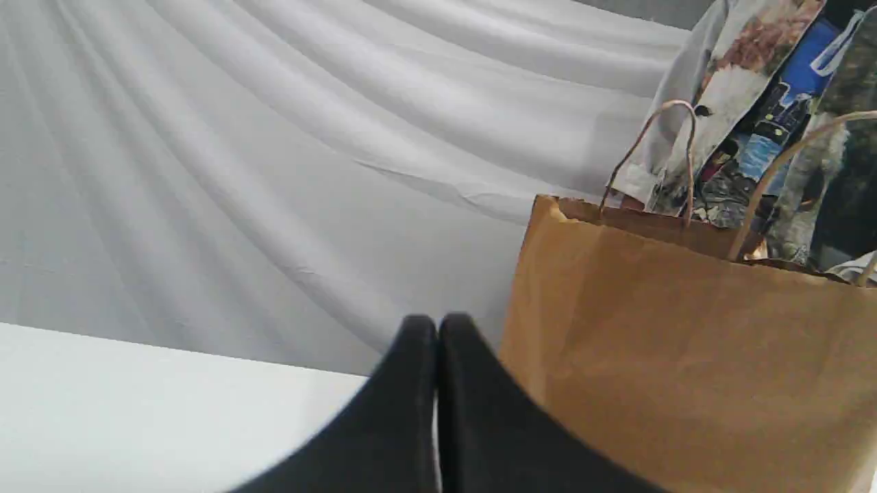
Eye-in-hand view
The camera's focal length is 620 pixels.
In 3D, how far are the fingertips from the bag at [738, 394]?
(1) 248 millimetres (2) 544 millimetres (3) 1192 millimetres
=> 1
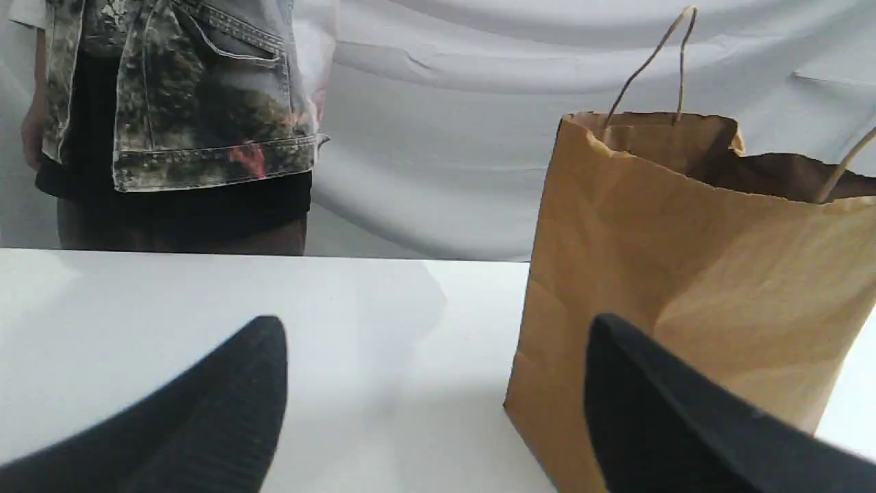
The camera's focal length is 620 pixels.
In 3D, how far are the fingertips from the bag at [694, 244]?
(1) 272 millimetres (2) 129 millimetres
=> 1
